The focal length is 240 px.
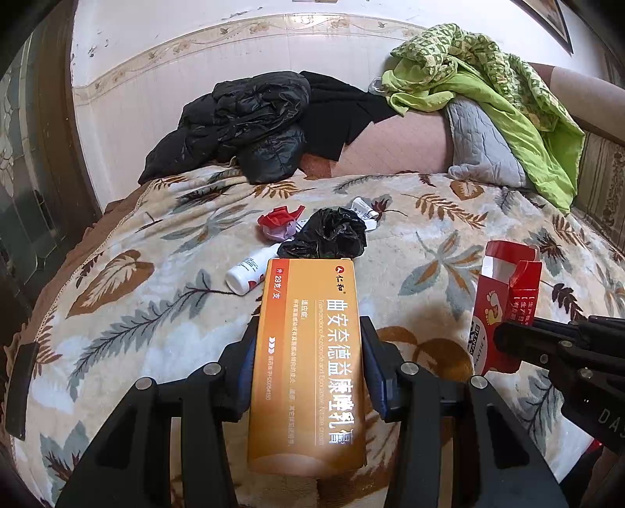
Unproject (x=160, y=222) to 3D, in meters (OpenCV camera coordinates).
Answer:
(-0.282, -0.070, 0.384)

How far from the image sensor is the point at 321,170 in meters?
0.60

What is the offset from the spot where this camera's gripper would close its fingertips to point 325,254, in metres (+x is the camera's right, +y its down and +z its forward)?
(0.014, -0.041, 0.104)

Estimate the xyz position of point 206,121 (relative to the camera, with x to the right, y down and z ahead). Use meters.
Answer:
(-0.277, -0.370, 0.519)

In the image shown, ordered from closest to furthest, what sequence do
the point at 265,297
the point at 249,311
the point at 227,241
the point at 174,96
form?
the point at 265,297
the point at 249,311
the point at 227,241
the point at 174,96

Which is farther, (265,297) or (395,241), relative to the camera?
(395,241)

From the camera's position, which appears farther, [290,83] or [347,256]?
[290,83]

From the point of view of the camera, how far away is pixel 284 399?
0.261ft

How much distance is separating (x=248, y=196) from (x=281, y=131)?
202mm

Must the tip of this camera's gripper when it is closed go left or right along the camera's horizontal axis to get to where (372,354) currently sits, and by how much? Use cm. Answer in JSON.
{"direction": "right", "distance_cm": 2.4}

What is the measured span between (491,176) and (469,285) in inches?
18.70

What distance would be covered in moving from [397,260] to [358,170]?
40.9 centimetres

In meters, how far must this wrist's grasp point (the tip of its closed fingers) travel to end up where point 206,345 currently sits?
0.12

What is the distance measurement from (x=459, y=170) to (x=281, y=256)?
581 mm

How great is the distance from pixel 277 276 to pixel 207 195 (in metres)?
0.45

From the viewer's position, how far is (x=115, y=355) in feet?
0.56

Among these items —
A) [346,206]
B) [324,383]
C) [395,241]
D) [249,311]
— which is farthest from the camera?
[346,206]

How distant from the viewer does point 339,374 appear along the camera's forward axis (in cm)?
8.7

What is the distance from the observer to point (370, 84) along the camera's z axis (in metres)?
0.60

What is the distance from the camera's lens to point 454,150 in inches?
23.19

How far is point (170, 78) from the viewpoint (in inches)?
22.89

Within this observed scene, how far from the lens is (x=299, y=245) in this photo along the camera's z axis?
233 millimetres

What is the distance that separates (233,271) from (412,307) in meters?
0.18

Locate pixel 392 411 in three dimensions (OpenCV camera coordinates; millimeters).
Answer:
(26, 48, 63)

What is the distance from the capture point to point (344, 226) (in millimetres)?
245

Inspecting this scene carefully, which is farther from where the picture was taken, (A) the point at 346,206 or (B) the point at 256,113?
(B) the point at 256,113

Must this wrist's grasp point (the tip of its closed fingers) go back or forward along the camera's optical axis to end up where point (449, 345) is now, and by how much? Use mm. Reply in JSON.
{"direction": "forward", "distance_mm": 45}
